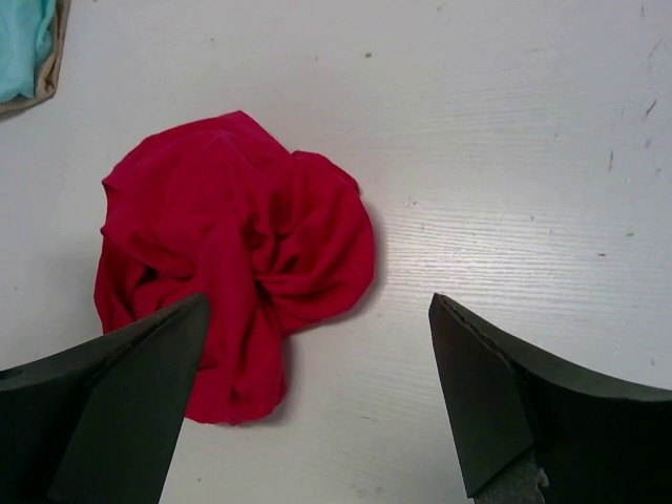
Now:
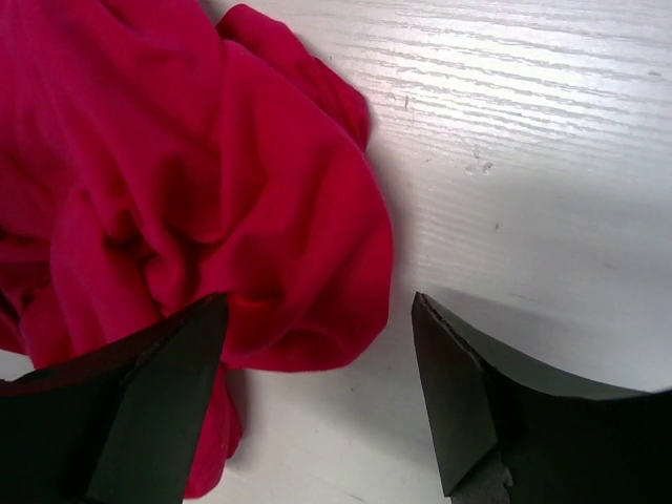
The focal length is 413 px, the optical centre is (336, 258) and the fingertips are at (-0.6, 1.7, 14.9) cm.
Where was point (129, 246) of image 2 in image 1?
[248, 236]
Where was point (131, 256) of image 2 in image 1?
[248, 241]
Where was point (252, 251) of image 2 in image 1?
[306, 233]
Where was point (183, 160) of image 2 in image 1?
[279, 194]
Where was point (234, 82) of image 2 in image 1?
[300, 168]
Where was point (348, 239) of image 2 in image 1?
[351, 228]
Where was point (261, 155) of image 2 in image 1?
[311, 195]
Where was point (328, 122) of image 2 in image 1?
[341, 180]
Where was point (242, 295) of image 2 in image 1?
[299, 258]
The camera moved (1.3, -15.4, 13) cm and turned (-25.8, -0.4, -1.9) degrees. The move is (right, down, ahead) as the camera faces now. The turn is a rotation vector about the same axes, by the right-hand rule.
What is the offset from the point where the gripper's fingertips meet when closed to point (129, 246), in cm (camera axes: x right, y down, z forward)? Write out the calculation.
Match in image 1: (248, 236)
Lens distortion: small
Corrected for the turn = (248, 236) rotated by (25.8, 0.4, 1.9) degrees = (243, 27)
Shift in y = 27 - 246 = -219 px
Pixels from centre = 27 - 258 = -231 px
Depth = (focal length · move down - pixels from centre · move ahead) / shift = (413 · (-15.4) - (-231) · 13) / (-219) = (-6360.2 - (-3003)) / (-219) = -3357.2 / (-219) = 15.3 cm
Right of the camera = (x - centre x) · depth / focal length = (129 - 336) · 15.3 / 413 = -7.7 cm
Down from the camera = (y - centre y) · depth / focal length = (246 - 258) · 15.3 / 413 = -0.4 cm
From the fingertips = (right, down, depth) - fingertips = (-7.7, -0.4, 15.3) - (-0.6, 1.7, 14.9) = (-7.1, -2.1, 0.4) cm
Between the fingers? no
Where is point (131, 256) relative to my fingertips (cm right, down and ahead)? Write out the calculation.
Match in image 1: (248, 241)
Lens distortion: small
Corrected for the turn = (248, 241) rotated by (25.8, 0.4, 1.9) degrees = (243, 34)
Shift in y = 34 - 256 = -222 px
Pixels from centre = 34 - 258 = -224 px
Depth = (focal length · move down - pixels from centre · move ahead) / shift = (413 · (-15.4) - (-224) · 13) / (-222) = (-6360.2 - (-2912)) / (-222) = -3448.2 / (-222) = 15.5 cm
Right of the camera = (x - centre x) · depth / focal length = (131 - 336) · 15.5 / 413 = -7.7 cm
Down from the camera = (y - centre y) · depth / focal length = (256 - 258) · 15.5 / 413 = -0.1 cm
From the fingertips = (right, down, depth) - fingertips = (-7.7, -0.1, 15.5) - (-0.6, 1.7, 14.9) = (-7.1, -1.8, 0.6) cm
Between the fingers? no
